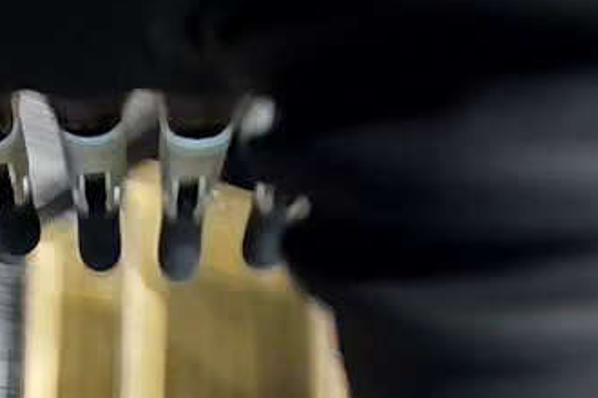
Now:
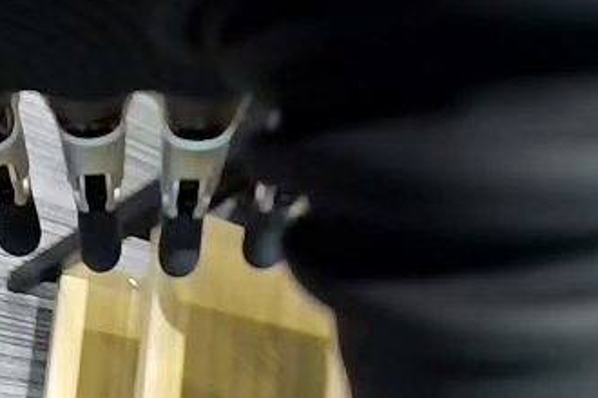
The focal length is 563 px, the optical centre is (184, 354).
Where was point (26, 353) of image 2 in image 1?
[1, 327]
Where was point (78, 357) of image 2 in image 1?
[57, 329]
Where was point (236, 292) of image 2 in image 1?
[218, 254]
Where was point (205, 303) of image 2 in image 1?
hidden
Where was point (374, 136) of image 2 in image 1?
on the gripper
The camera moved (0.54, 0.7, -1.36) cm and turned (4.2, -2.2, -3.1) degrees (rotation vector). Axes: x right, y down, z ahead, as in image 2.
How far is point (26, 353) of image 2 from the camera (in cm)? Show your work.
Match in image 1: (1, 327)
Lens distortion: small
Without the rotation = (1, 327) rotated by (-4.2, 2.2, 3.1) degrees = (25, 359)
Parallax in y = 359 - 353 = 6 px, too small to triangulate
Estimated depth ≈ 67.1 cm
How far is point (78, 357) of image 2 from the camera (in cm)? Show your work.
Match in image 1: (57, 329)
Lens distortion: small
Without the rotation = (57, 329) rotated by (-4.2, 2.2, 3.1) degrees = (80, 364)
Parallax in y = 364 - 357 = 7 px, too small to triangulate
Estimated depth ≈ 59.5 cm
